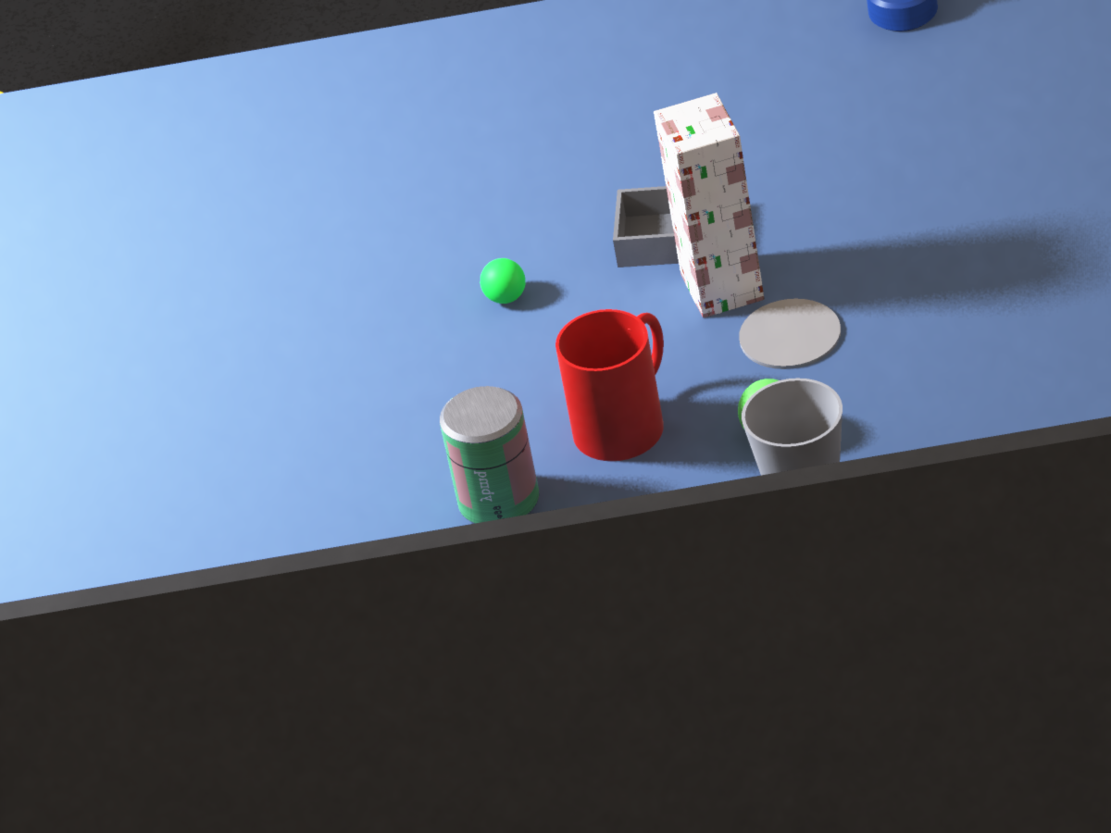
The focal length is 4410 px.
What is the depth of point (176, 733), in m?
3.555
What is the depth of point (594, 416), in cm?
395.5
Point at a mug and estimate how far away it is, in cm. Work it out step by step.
Location: (612, 382)
Edge pixels: (609, 309), (609, 460)
Size in the image = 460 - 309 = 151 px
Physical size ≈ 13.6 cm
Depth = focal length * physical size / size in the image = 4410 * 13.6 / 151 = 397.2 cm
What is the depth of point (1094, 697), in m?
3.621
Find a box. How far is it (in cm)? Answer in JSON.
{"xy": [709, 205], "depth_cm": 403.4}
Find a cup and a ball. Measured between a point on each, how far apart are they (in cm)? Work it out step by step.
Cup: at (793, 425), depth ≈ 391.5 cm
Ball: at (503, 280), depth ≈ 414.5 cm
Difference in the image plane ≈ 29.4 cm
Depth difference = 414.5 - 391.5 = 23.0 cm
Straight-line distance = sqrt(difference in the image plane^2 + depth difference^2) = sqrt(29.4^2 + 23.0^2) = 37.3 cm
